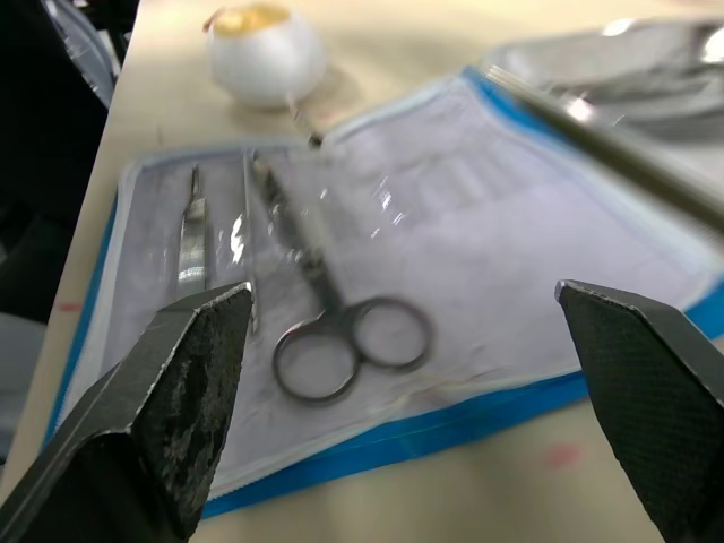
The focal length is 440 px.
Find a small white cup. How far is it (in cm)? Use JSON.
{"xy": [258, 50], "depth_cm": 23.9}
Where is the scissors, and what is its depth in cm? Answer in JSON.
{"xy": [329, 319], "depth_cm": 13.5}
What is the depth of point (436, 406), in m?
0.113
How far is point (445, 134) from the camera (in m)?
0.224
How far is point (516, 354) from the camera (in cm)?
12.2
